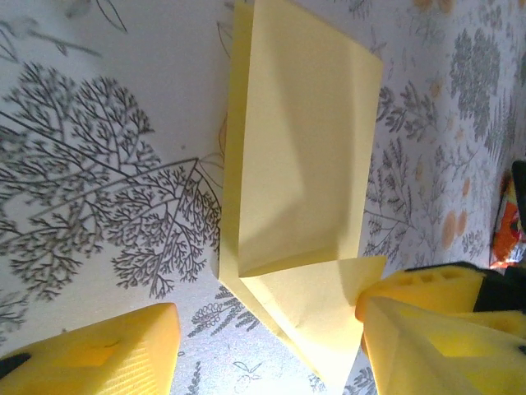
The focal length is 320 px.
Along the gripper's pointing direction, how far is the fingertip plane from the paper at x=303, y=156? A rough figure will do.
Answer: 7 centimetres
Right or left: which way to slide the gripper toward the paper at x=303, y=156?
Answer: Right
